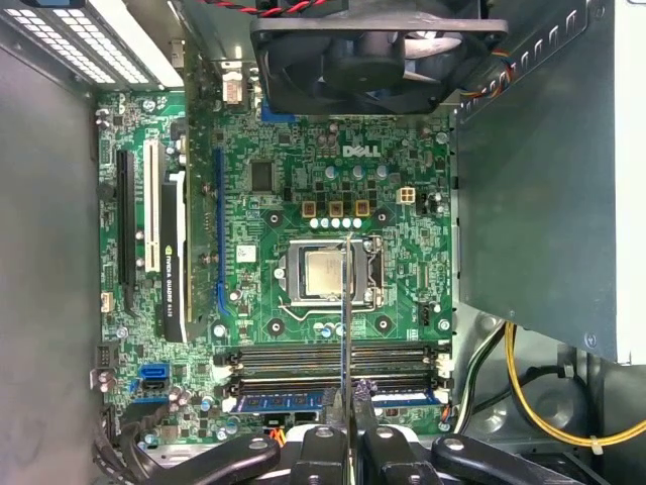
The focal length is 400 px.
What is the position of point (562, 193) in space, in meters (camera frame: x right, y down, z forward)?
(0.105, -0.024, 0.173)

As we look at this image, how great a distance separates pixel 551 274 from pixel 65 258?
0.27 meters

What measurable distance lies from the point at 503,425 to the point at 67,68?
14.92 inches

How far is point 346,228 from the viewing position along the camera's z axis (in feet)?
0.91

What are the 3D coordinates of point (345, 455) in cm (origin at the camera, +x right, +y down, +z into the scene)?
(0.6, 5.5, 10.6)

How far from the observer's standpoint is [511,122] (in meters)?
0.21

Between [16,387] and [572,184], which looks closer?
[572,184]

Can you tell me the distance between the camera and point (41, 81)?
0.22 m

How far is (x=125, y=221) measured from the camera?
0.866ft

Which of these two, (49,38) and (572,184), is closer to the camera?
(572,184)

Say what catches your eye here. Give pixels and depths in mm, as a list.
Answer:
- black fan (374, 51): 165 mm
- processor socket (323, 273): 274 mm

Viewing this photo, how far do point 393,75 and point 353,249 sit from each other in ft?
0.40

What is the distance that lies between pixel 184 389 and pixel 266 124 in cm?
19.2

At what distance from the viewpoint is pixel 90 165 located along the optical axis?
0.27 meters

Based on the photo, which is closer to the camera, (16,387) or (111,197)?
(16,387)

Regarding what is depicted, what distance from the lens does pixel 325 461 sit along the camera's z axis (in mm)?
99

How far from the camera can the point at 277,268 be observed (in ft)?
0.91

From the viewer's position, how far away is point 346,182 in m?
0.28
